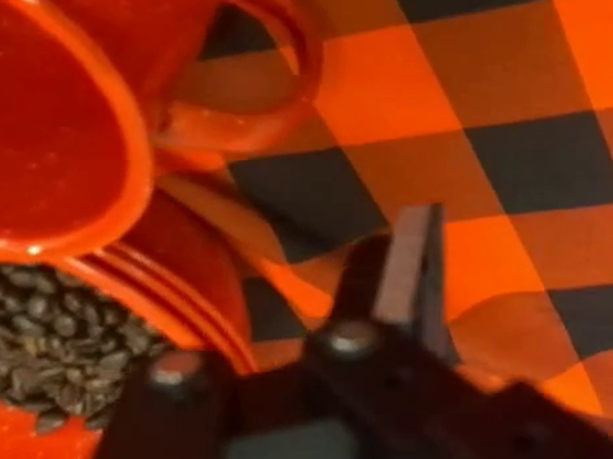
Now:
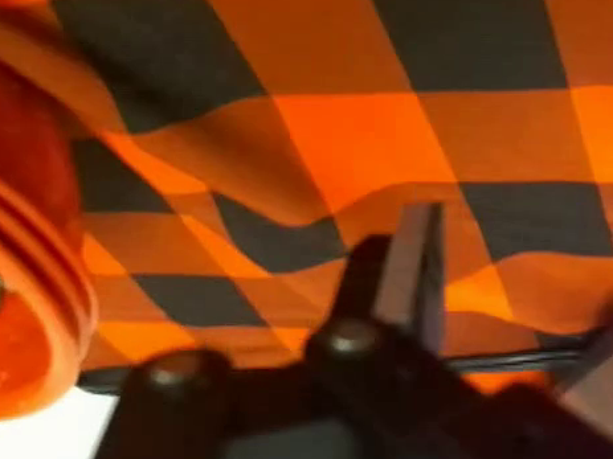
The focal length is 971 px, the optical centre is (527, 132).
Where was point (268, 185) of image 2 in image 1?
hidden
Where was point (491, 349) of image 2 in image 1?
hidden
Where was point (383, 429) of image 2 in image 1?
on the gripper
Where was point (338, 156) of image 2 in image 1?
[448, 274]
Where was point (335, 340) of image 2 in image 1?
on the gripper
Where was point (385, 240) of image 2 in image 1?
on the gripper
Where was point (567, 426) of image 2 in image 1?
on the gripper
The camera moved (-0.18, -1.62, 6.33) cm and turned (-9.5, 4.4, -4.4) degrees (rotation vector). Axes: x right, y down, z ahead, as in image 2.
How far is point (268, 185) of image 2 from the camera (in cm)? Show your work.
Same point in image 1: hidden, so can't triangulate
Depth by eye ≈ 27.1 cm
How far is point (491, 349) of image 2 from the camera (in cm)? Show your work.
Same point in image 1: hidden, so can't triangulate
Depth by eye ≈ 35.4 cm
